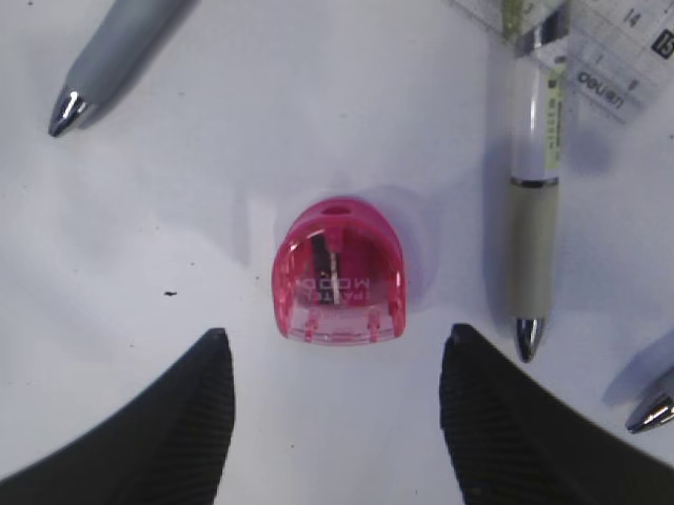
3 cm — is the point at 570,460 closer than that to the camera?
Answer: no
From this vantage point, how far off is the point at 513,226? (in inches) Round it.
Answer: Around 5 in.
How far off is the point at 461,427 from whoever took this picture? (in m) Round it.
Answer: The depth is 0.10 m.
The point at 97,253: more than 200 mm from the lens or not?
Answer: no
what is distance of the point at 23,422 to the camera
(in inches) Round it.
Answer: Roughly 8 in from the viewpoint.
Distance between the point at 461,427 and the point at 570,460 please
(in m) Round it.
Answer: ~0.04 m
